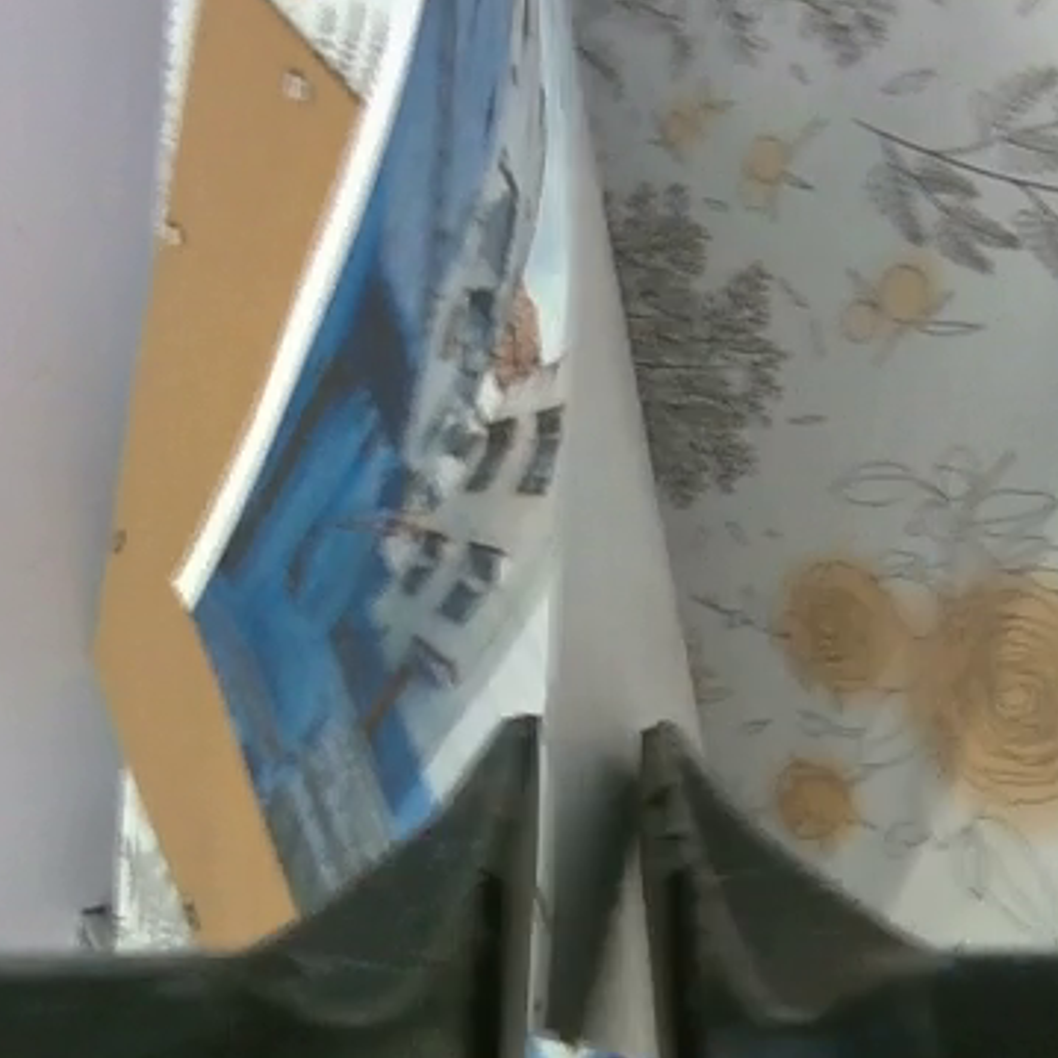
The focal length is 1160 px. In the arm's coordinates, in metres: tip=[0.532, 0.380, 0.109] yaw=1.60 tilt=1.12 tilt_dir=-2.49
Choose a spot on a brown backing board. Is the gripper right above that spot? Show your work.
Brown backing board: pixel (263, 148)
Going straight down, the gripper lands at: (990, 679)
Gap right in the picture ≈ -0.304 m
Gap up in the picture ≈ 0.174 m
Picture right, in the arm's axes = (cos(yaw), sin(yaw)) = (cos(1.60), sin(1.60)) = (-0.029, 1.000)
Picture up, in the arm's axes = (-sin(yaw), cos(yaw)) = (-1.000, -0.029)
Move = gap right · picture right + gap up · picture up = -0.304 · (-0.029, 1.000) + 0.174 · (-1.000, -0.029) = (-0.165, -0.309) m
New position = tip + move = (0.532, 0.380) + (-0.165, -0.309) = (0.367, 0.071) m
Distance to move = √((-0.165)² + (-0.309)²) = 0.350 m
Lined up (within 0.02 m)? 0.350 ≥ 0.02, so no
